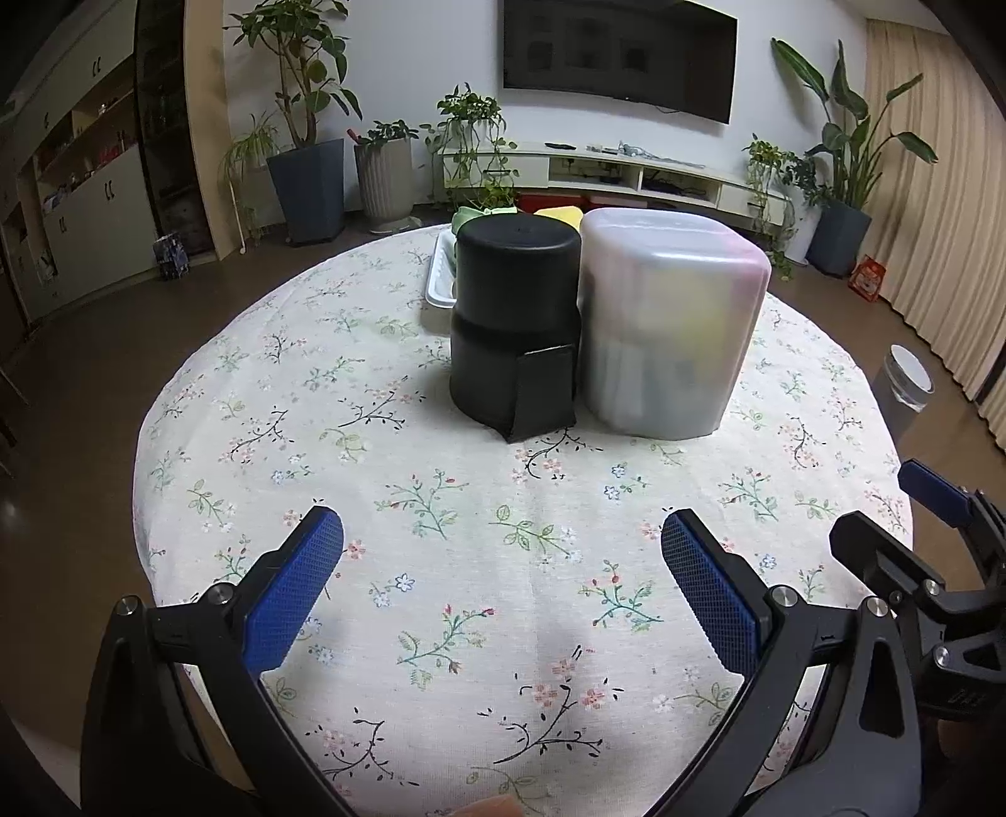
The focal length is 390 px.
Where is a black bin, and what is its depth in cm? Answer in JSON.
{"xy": [516, 327], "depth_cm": 20.0}
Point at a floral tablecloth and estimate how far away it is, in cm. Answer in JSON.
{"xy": [441, 503], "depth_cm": 20.1}
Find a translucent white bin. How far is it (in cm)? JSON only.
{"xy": [673, 327], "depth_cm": 18.4}
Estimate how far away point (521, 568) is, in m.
0.175
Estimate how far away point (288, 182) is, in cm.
147.2
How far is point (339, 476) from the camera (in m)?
0.211
